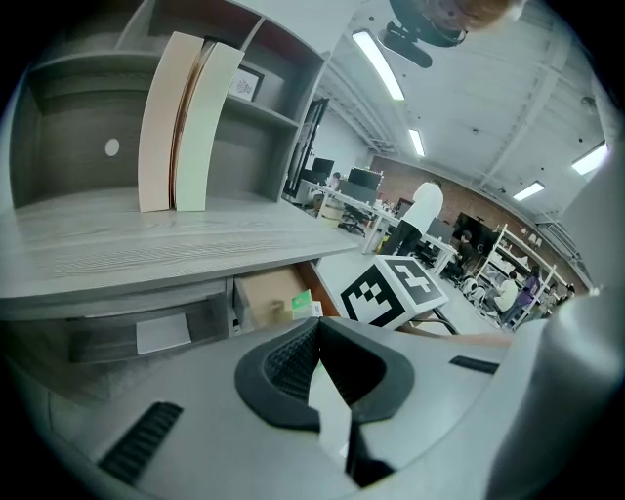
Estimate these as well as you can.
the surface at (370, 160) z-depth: 4.59 m.
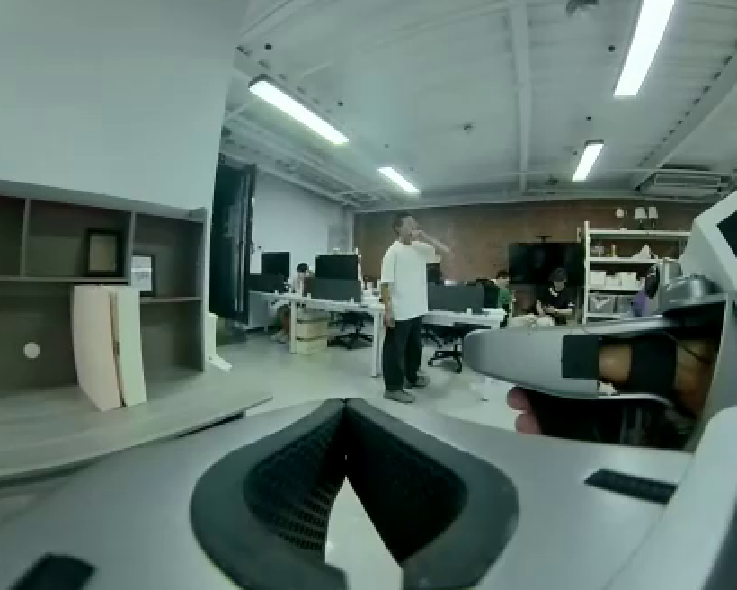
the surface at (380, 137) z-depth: 3.19 m.
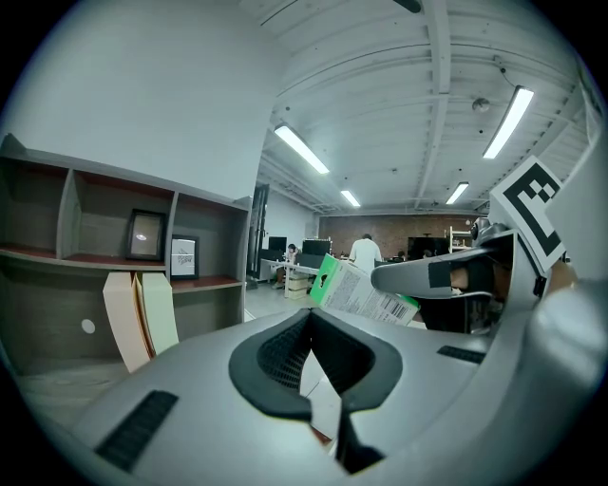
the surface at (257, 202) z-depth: 3.24 m.
